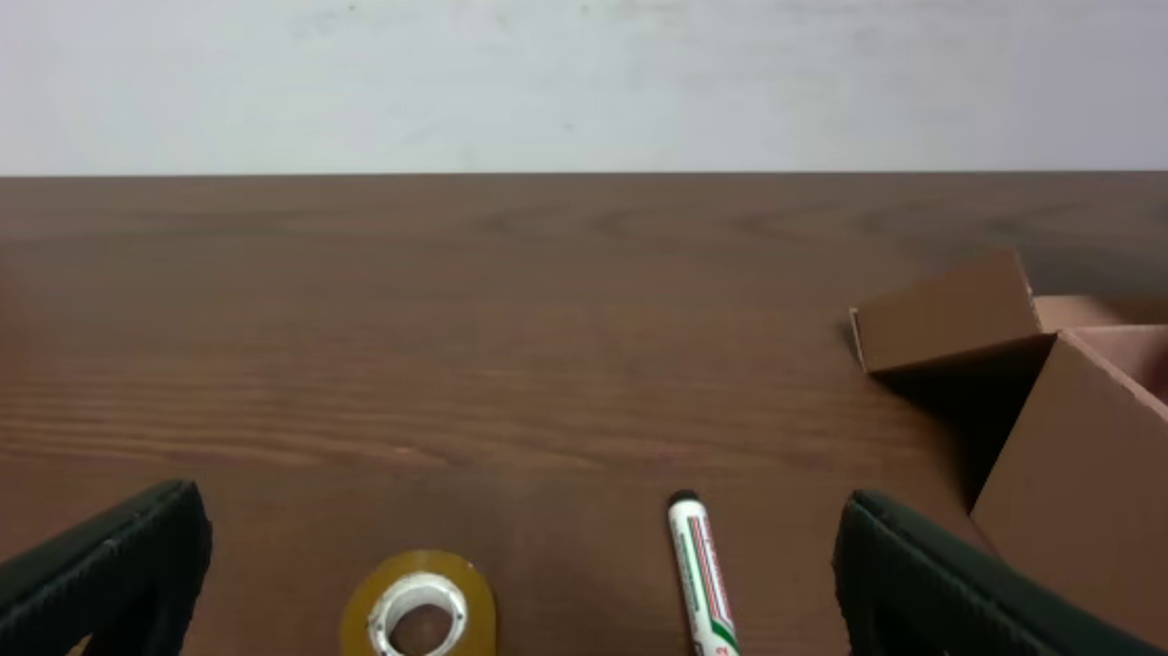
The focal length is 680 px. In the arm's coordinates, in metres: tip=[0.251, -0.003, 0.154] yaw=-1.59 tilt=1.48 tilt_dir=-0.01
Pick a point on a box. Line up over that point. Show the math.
Box: at (1094, 450)
Where the gripper would land: below the image
Error right in the image ≈ 0.186 m
Error up in the image ≈ 0.095 m
Image right, in the arm's axes = (cos(yaw), sin(yaw)) = (cos(-1.59), sin(-1.59)) = (-0.019, -1.000)
Image up, in the arm's axes = (-sin(yaw), cos(yaw)) = (1.000, -0.019)
Move = error right × image right + error up × image up = 0.186 × (-0.019, -1.000) + 0.095 × (1.000, -0.019) = (0.091, -0.188) m
New position = tip + move = (0.251, -0.003) + (0.091, -0.188) = (0.342, -0.191) m
Length of the move = √(0.091² + (-0.188)²) = 0.209 m
Lined up to begin with (within 0.02 m)? 0.209 ≥ 0.02, so no
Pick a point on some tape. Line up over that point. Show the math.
Tape: at (423, 611)
Where the gripper would land: below the image
Error right in the image ≈ -0.038 m
Error up in the image ≈ 0.090 m
Image right, in the arm's axes = (cos(yaw), sin(yaw)) = (cos(-1.59), sin(-1.59)) = (-0.019, -1.000)
Image up, in the arm's axes = (-sin(yaw), cos(yaw)) = (1.000, -0.019)
Move = error right × image right + error up × image up = -0.038 × (-0.019, -1.000) + 0.090 × (1.000, -0.019) = (0.091, 0.036) m
New position = tip + move = (0.251, -0.003) + (0.091, 0.036) = (0.342, 0.033) m
Length of the move = √(0.091² + 0.036²) = 0.098 m
Lined up to begin with (within 0.02 m)? 0.098 ≥ 0.02, so no
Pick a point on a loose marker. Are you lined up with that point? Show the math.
Loose marker: at (698, 577)
Where the gripper would land: below the image
Error right in the image ≈ 0.066 m
Error up in the image ≈ 0.095 m
Image right, in the arm's axes = (cos(yaw), sin(yaw)) = (cos(-1.59), sin(-1.59)) = (-0.019, -1.000)
Image up, in the arm's axes = (-sin(yaw), cos(yaw)) = (1.000, -0.019)
Move = error right × image right + error up × image up = 0.066 × (-0.019, -1.000) + 0.095 × (1.000, -0.019) = (0.094, -0.068) m
New position = tip + move = (0.251, -0.003) + (0.094, -0.068) = (0.345, -0.071) m
Length of the move = √(0.094² + (-0.068)²) = 0.116 m
Lined up (within 0.02 m)? 0.116 ≥ 0.02, so no
